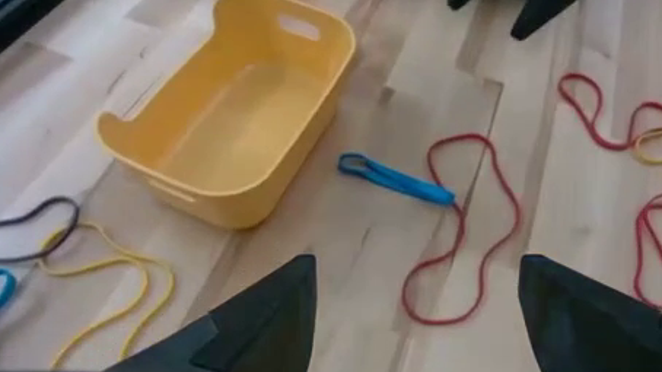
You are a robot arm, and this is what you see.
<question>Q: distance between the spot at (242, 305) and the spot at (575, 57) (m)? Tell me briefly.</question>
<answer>Straight-line distance, the spot at (242, 305) to the spot at (575, 57): 0.399 meters.</answer>
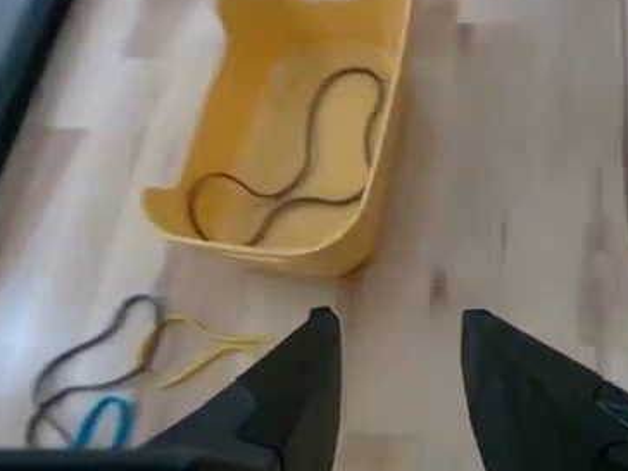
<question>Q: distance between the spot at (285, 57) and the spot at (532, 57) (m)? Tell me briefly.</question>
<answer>Straight-line distance, the spot at (285, 57) to the spot at (532, 57): 0.136 meters.</answer>
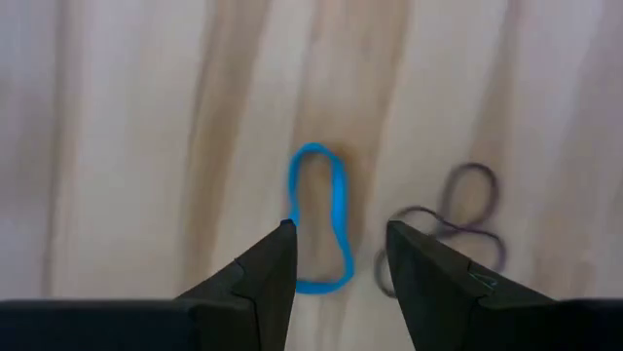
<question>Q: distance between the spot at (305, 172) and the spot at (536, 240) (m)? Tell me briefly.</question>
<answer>Straight-line distance, the spot at (305, 172) to the spot at (536, 240): 0.134 meters.</answer>
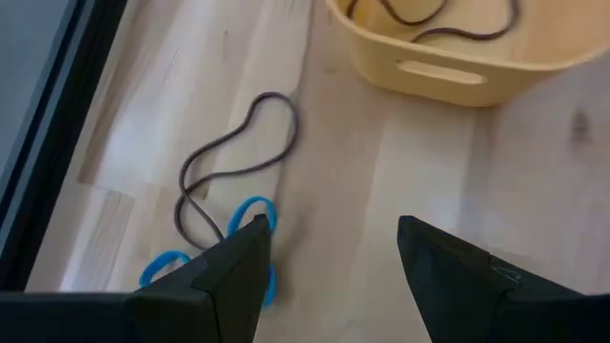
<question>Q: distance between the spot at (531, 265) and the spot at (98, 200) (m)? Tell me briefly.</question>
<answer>Straight-line distance, the spot at (531, 265) to the spot at (98, 200): 0.235 meters.</answer>
